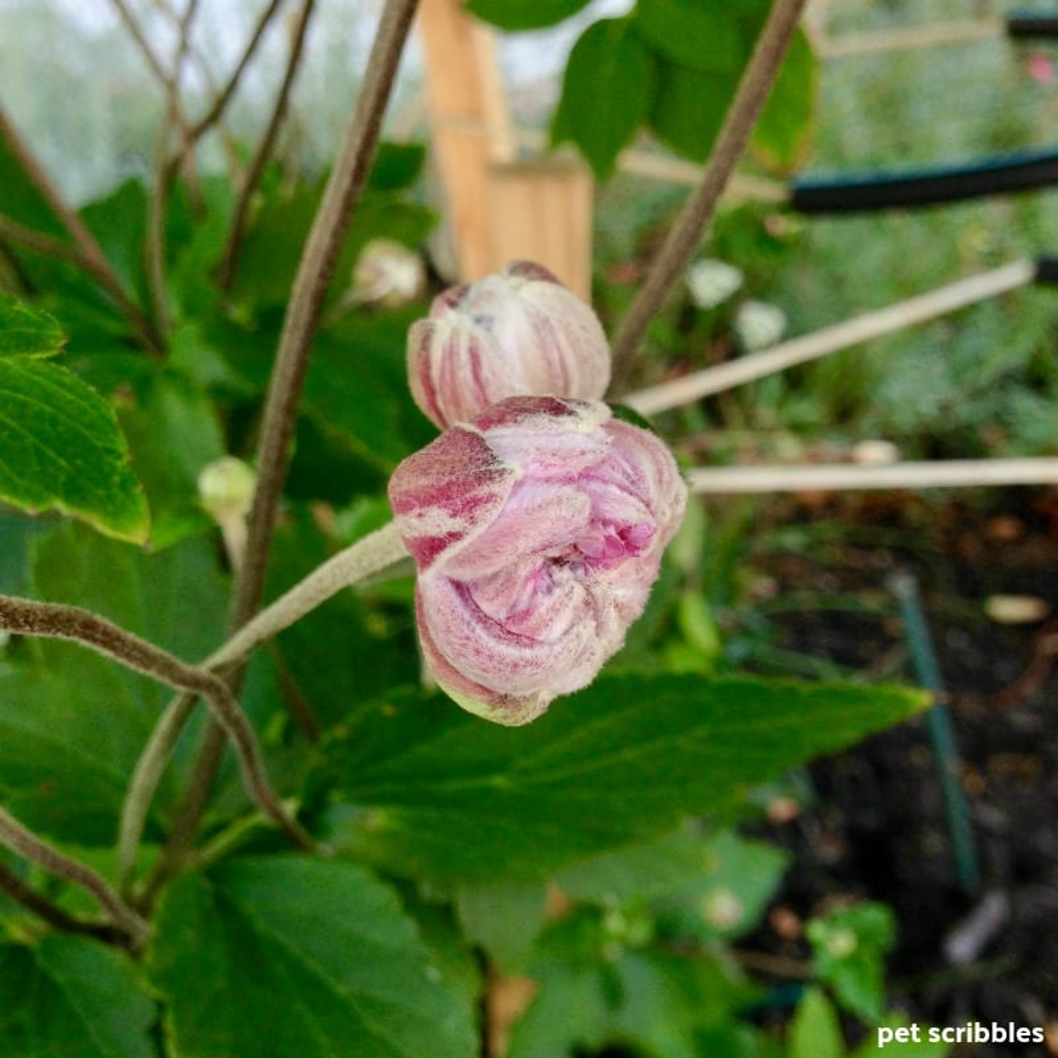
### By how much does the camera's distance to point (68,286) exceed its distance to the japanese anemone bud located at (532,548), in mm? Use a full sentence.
The distance from the camera to point (68,286) minus the distance to the japanese anemone bud located at (532,548) comes out to 90mm.

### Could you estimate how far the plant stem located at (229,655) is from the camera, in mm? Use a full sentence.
Looking through the camera, the plant stem located at (229,655) is about 135mm away.

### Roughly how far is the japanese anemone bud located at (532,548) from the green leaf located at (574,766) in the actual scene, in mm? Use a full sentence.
Measured point to point, the japanese anemone bud located at (532,548) and the green leaf located at (574,766) are 53mm apart.

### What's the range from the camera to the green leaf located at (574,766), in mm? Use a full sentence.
The scene depth at the green leaf located at (574,766) is 169mm.

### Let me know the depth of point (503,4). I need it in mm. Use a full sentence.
The picture puts point (503,4) at a depth of 175mm.

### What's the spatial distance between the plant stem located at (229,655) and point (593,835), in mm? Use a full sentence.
The segment joining the plant stem located at (229,655) and point (593,835) has a length of 51mm.

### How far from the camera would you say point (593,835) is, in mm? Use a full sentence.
The distance from the camera to point (593,835) is 171mm.

